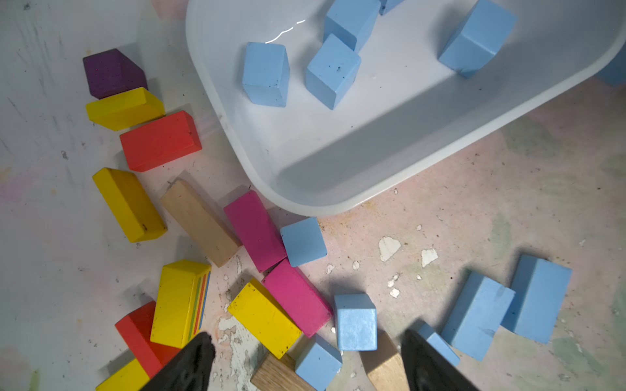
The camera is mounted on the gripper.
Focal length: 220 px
[request] From the camera's view, compared with the wooden block located at (183, 202), is the blue cube located at (481, 34) right or left? Format: JSON
[reply] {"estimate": "right"}
[request] Looking at this photo, which direction (right or left) should the gripper shift to avoid the white tub located at (320, 159)? Format: JSON
[reply] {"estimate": "left"}
[request] Hey, in this wrist-cam shot, is the blue cube located at (481, 34) down or up from the white tub located at (320, 159)? Format: JSON
[reply] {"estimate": "up"}
[request] With the wooden block located at (183, 202) as the fixed target, is the blue cube located at (481, 34) moved down or up in the image? Format: JSON
[reply] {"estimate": "down"}
